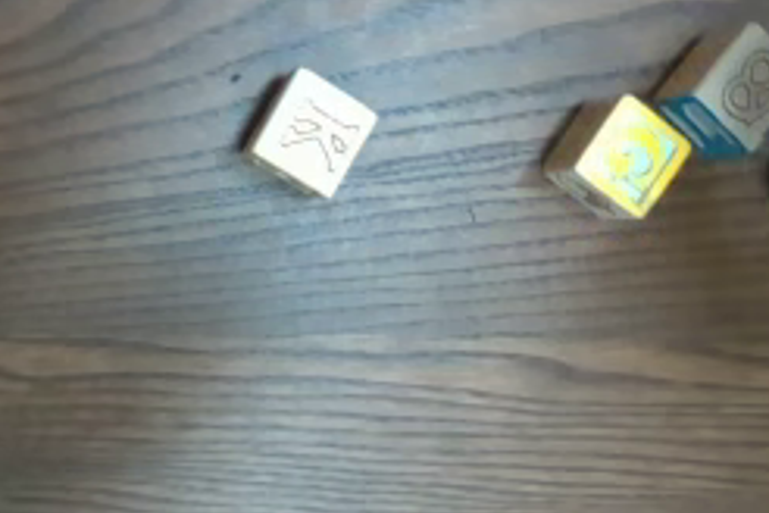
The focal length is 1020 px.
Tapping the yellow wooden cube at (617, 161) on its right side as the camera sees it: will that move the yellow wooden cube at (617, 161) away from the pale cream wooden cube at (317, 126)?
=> no
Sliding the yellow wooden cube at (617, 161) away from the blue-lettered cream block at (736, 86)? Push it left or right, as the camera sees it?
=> left
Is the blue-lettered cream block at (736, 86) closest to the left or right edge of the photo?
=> right
